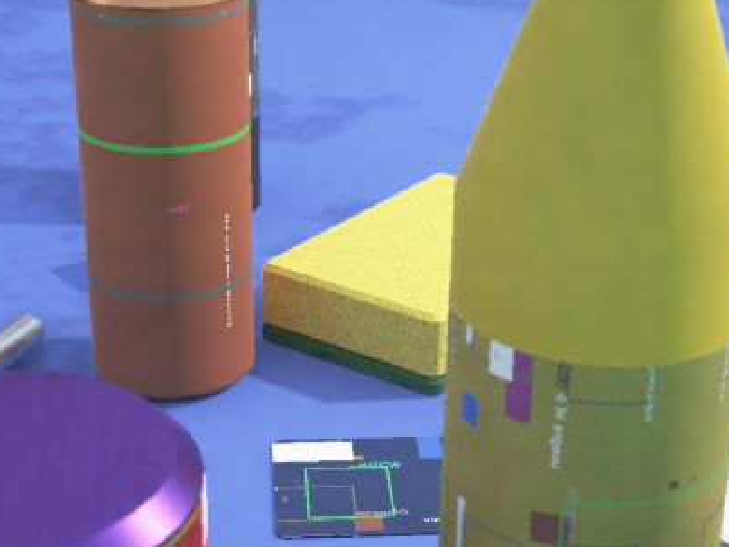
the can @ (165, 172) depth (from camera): 0.479 metres
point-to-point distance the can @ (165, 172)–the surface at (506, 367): 0.203 metres
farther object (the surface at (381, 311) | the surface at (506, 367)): the surface at (381, 311)
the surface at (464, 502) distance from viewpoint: 0.322 metres
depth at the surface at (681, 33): 0.282 metres
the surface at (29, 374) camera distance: 0.271 metres
